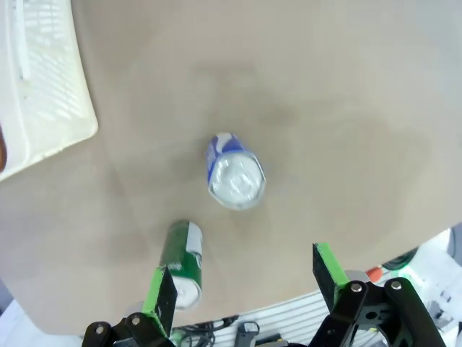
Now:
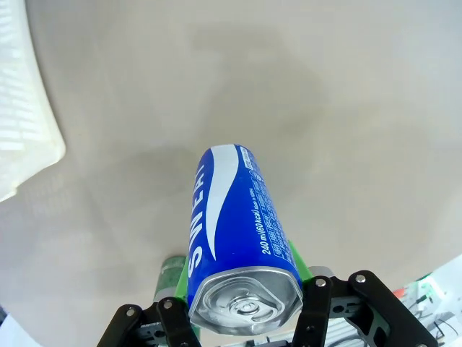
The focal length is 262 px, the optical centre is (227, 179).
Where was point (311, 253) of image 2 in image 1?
[290, 223]
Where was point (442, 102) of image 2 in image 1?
[397, 99]
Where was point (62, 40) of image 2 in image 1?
[101, 45]
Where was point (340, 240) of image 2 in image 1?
[314, 213]
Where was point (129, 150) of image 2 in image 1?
[149, 130]
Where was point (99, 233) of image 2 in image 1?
[117, 200]
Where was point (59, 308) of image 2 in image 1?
[69, 278]
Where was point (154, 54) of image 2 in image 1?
[171, 61]
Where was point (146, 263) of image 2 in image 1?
[154, 228]
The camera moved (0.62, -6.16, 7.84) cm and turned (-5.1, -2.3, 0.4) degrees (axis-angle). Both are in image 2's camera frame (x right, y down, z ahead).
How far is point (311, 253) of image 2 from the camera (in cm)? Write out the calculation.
In image 1: (290, 223)
Lens distortion: too large to triangulate
Estimated depth ≈ 31.1 cm
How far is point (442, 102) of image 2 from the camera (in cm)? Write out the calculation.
In image 1: (397, 99)
Lens distortion: too large to triangulate
Estimated depth ≈ 25.5 cm
